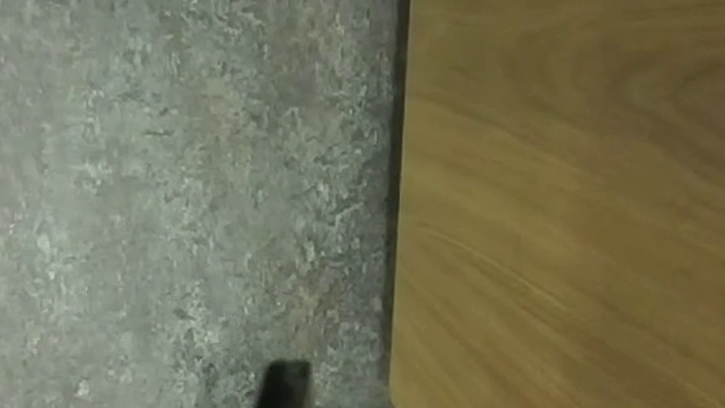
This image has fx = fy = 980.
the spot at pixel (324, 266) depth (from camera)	102 cm
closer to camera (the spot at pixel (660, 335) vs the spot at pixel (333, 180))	the spot at pixel (660, 335)
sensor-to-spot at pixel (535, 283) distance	59 cm
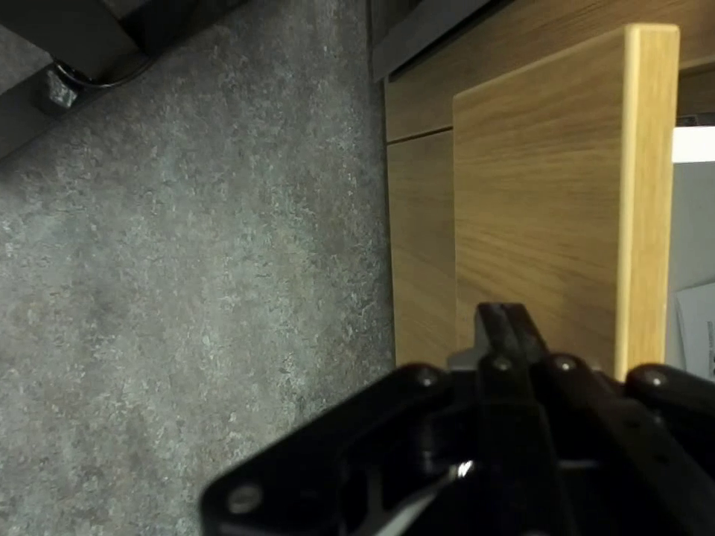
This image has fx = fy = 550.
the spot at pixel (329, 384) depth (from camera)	107 cm
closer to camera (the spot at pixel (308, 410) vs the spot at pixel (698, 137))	the spot at pixel (698, 137)
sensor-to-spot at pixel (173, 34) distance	89 cm
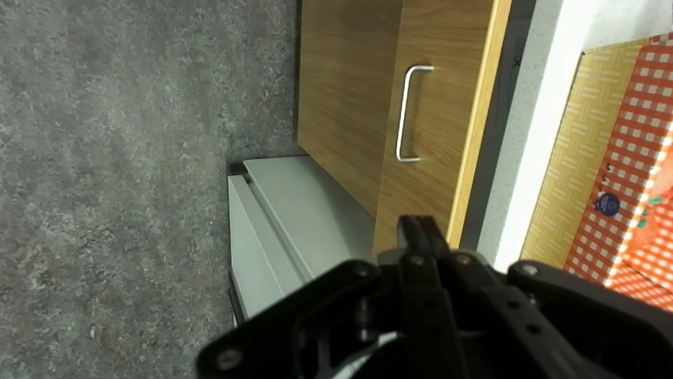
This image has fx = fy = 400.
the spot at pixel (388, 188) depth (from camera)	54 cm
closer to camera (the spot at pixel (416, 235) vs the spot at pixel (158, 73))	the spot at pixel (416, 235)
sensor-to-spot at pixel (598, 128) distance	33 cm
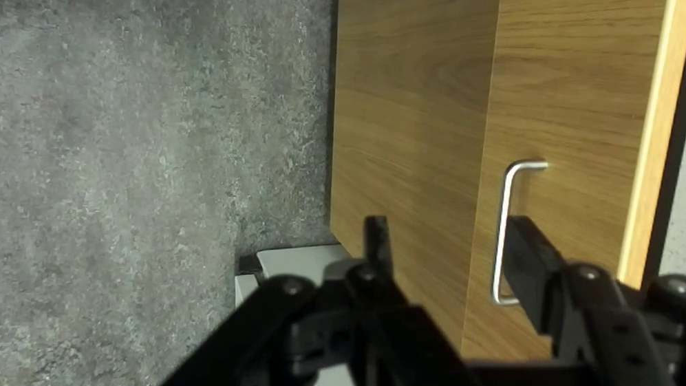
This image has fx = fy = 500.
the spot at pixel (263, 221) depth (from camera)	112 cm
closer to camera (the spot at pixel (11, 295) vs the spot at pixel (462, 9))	the spot at pixel (462, 9)
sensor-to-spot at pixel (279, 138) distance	108 cm
